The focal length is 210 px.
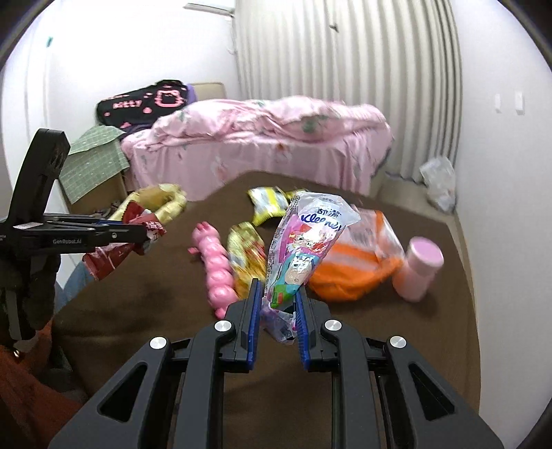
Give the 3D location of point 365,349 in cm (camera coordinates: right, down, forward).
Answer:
(3.3, 4.3, 6.5)

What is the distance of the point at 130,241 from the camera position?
173mm

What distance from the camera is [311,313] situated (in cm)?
8.3

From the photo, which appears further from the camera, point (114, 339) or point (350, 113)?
point (350, 113)

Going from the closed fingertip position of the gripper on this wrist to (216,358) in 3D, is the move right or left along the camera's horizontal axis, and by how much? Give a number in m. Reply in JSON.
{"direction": "left", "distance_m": 0.020}

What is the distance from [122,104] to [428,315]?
92.26 inches

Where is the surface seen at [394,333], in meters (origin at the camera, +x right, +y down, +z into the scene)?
(0.133, 0.115, 0.194)

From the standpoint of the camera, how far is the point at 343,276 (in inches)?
9.34

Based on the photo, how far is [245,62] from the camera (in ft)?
7.228

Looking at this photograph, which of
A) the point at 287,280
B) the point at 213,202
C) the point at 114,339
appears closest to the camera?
the point at 287,280

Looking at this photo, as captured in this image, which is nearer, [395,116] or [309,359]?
[309,359]

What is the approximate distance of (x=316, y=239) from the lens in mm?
103

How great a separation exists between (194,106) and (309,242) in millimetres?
948

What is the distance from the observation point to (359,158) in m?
0.637

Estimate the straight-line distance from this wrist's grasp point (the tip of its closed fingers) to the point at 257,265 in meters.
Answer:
0.116

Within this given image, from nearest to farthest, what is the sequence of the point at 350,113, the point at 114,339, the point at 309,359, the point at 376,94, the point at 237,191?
the point at 309,359 < the point at 114,339 < the point at 237,191 < the point at 350,113 < the point at 376,94

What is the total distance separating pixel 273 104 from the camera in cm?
64.5

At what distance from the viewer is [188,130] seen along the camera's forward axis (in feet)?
2.566

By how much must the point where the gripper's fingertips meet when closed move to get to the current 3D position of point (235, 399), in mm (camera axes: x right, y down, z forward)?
(-37, 109, 12)

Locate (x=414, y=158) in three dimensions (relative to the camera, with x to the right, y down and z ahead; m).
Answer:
(1.418, -0.750, 1.760)

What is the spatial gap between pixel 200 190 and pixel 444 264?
0.965 meters

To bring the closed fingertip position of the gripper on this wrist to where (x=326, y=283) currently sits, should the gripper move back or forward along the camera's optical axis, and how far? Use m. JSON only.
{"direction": "forward", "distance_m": 0.092}

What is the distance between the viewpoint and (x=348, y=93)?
5.952 ft

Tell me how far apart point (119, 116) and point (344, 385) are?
2.220m

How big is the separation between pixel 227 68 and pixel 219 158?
245.2 cm

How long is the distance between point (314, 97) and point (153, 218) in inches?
97.17

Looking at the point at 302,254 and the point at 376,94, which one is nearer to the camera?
the point at 302,254
